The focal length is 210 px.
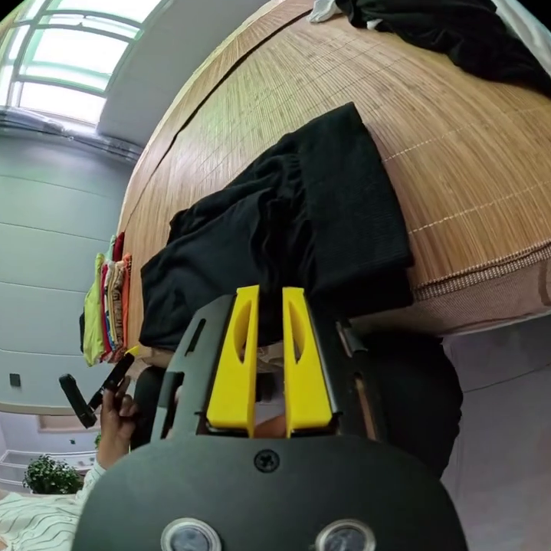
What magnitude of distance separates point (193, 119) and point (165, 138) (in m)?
0.42

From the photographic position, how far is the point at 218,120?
0.45 m

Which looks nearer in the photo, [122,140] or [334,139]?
[334,139]

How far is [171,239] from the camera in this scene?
40.0 cm

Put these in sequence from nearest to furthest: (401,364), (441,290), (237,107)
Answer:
(441,290), (401,364), (237,107)

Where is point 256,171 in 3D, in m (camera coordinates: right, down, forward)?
(-0.024, -0.131, 0.253)

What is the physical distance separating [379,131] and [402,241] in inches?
5.15

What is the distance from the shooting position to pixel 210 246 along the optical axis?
0.952 feet

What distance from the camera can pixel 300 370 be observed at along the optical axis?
0.235ft

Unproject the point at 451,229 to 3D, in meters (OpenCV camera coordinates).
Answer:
(0.119, -0.034, 0.114)

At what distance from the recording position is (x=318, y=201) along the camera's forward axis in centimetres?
16.6

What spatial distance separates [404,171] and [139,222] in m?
0.98

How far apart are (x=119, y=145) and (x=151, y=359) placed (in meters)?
2.73

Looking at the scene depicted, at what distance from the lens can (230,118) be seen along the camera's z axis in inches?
15.62

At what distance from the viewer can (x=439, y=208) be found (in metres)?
0.12

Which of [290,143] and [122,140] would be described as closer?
[290,143]

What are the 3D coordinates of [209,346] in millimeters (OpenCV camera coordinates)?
(-26, 28, 79)

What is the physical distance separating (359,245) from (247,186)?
0.17m

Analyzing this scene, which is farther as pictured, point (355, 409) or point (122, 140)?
point (122, 140)

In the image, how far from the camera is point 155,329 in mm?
390

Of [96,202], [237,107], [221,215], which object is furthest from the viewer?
[96,202]

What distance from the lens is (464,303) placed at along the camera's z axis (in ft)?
0.38
